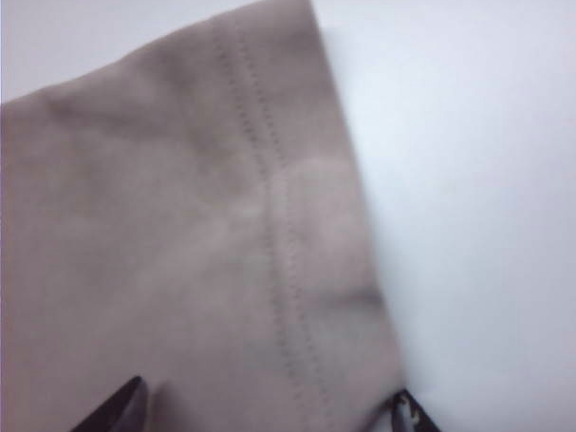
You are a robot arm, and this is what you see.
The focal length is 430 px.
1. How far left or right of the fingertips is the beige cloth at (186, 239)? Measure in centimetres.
2.6 cm to the left
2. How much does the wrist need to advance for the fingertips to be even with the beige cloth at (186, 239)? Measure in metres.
0.038 m
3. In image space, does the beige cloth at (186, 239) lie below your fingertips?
no
